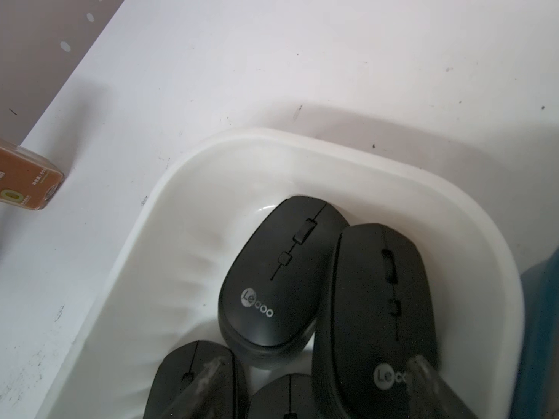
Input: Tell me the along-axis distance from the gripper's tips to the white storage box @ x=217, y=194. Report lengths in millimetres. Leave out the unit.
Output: 78
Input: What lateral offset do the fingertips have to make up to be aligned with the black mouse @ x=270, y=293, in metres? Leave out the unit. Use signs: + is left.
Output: 0.026
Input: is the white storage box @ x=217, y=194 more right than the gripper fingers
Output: no
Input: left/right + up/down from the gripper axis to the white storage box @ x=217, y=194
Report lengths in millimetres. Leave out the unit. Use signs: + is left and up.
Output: 60, 36
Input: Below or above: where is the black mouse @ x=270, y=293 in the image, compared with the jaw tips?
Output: above
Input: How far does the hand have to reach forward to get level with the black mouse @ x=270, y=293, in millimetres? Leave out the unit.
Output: 45
